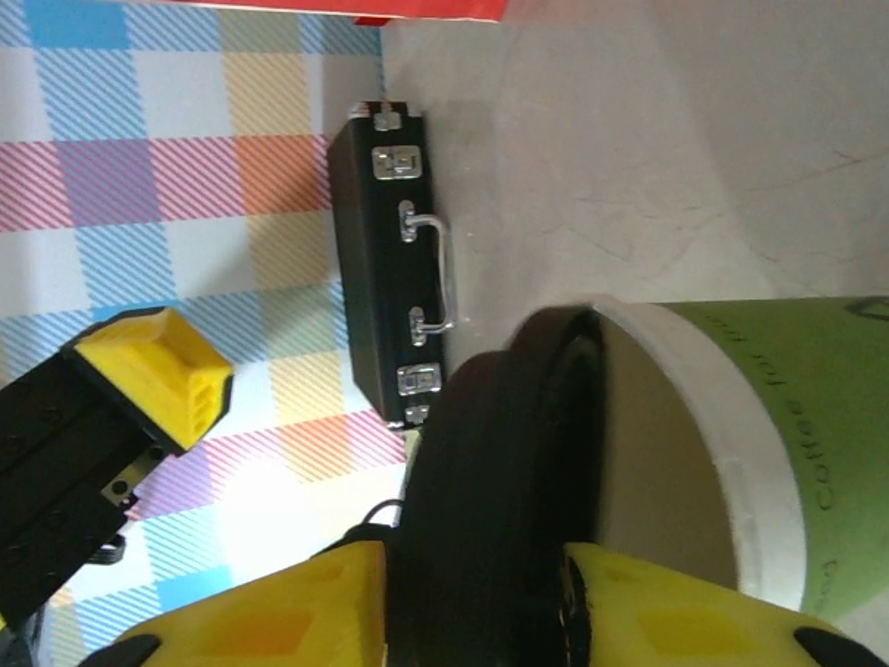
From the camera's viewpoint, on which side of the lid located at (485, 470) is the cup located at (838, 441) not located: right or left?
A. left
B. right
A.
Without any mirroring error, which side of the gripper does the cup located at (838, 441) show up on in the camera image, left or right?
A. right
B. left
A.
